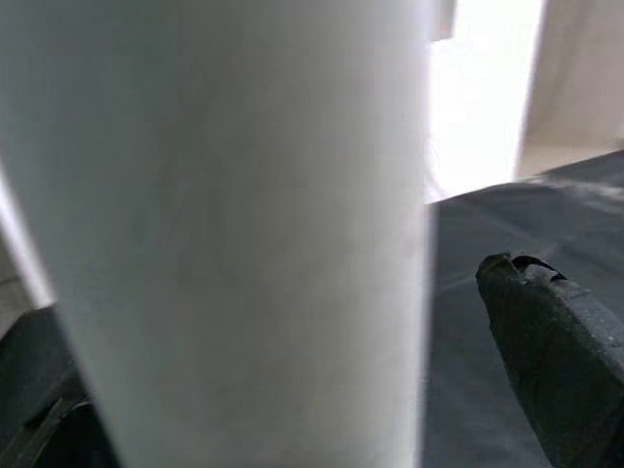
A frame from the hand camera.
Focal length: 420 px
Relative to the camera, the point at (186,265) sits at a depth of 4.2 centimetres.
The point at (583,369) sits 6.3 centimetres from the camera.
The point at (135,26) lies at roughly 3.5 centimetres from the camera.
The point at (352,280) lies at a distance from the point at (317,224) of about 0.9 centimetres.
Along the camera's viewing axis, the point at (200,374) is 4.8 centimetres out.
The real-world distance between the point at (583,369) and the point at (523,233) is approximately 41.9 centimetres.
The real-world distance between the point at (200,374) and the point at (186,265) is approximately 1.4 centimetres.
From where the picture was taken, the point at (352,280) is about 4.6 centimetres away.
